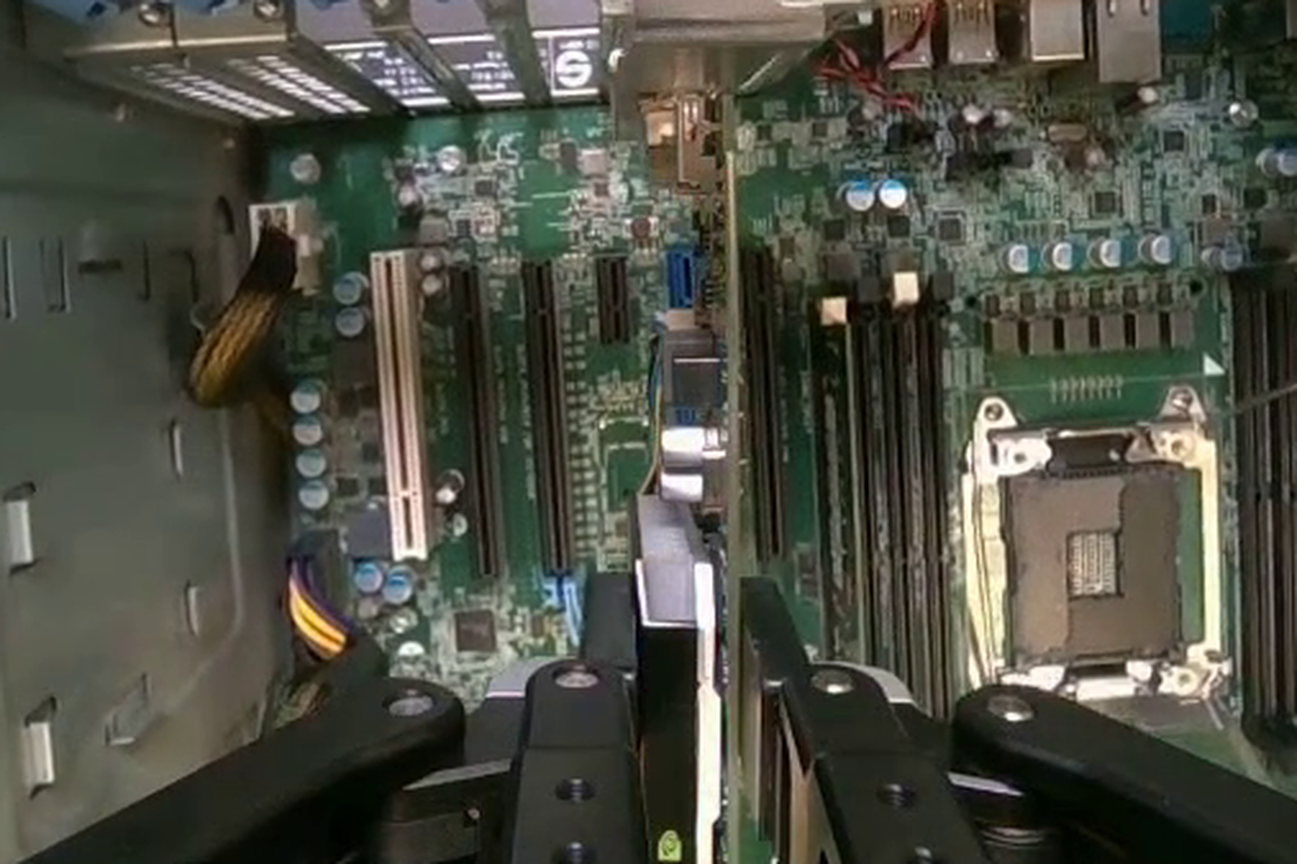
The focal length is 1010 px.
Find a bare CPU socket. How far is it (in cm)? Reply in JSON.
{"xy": [1095, 555], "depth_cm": 29.4}
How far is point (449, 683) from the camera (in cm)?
29.5
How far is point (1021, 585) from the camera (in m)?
0.29
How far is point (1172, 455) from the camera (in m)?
0.29
